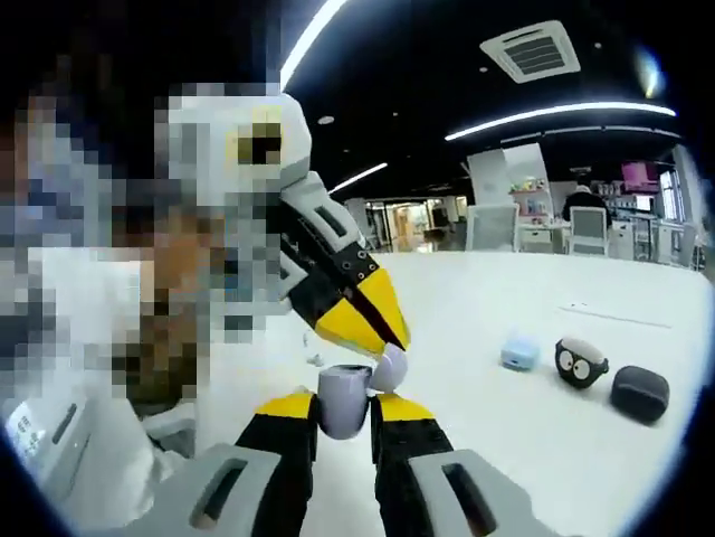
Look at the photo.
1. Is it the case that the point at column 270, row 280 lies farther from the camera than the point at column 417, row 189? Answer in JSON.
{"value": false}
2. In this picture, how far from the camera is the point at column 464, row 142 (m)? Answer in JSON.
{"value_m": 3.70}
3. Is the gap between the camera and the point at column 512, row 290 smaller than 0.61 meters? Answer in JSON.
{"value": true}
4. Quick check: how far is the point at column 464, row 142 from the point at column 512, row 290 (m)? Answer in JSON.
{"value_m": 4.71}
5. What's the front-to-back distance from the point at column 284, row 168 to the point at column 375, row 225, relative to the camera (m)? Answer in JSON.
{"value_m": 5.19}
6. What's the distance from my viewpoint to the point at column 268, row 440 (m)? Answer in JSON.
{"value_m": 0.06}
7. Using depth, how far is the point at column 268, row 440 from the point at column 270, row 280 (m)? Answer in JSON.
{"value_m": 0.08}
